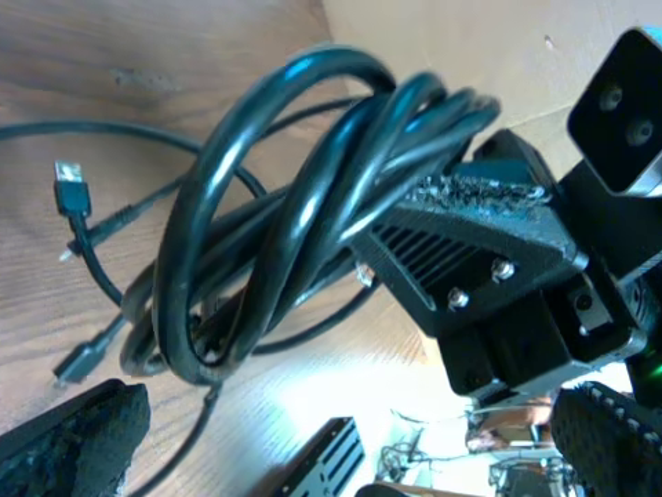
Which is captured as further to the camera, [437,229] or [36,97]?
[36,97]

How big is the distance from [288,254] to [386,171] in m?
0.029

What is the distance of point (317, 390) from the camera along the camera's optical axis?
1.871ft

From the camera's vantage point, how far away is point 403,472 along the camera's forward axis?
239.7 centimetres

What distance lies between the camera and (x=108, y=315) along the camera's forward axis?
359mm

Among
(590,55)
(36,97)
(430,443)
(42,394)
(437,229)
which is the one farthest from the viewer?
(430,443)

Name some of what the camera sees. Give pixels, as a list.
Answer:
- cables [326,166]
- small plug [73,187]

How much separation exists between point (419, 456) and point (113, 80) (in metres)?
2.649

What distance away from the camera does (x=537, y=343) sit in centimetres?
15.6

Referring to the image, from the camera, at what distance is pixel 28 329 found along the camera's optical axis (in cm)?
30.9

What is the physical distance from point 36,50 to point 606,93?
401 mm

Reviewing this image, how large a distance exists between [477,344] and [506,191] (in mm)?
58

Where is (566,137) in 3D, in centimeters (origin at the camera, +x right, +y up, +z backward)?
(39.9, 18.8, -73.5)

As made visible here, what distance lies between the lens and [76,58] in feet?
1.276

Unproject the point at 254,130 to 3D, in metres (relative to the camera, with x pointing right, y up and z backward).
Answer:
(-0.013, 0.020, -0.076)

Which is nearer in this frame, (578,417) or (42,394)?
(578,417)

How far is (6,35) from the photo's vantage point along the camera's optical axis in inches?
13.52

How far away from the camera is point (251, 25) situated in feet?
2.098
